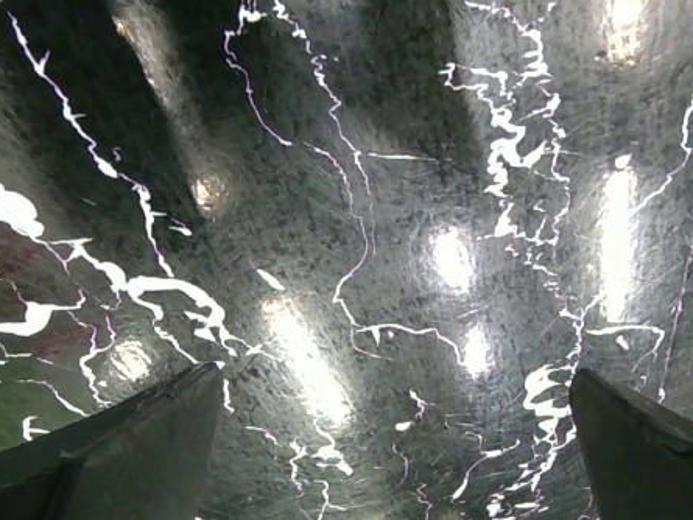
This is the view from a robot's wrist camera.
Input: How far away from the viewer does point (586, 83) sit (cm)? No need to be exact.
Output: 15 cm
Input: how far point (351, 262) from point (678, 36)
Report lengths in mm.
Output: 99 mm
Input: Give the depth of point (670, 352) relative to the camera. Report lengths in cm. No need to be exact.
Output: 24 cm
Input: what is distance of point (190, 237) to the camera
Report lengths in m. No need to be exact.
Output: 0.15 m
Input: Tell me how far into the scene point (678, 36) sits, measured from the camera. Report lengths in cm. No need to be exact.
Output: 14 cm
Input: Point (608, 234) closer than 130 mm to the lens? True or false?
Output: false
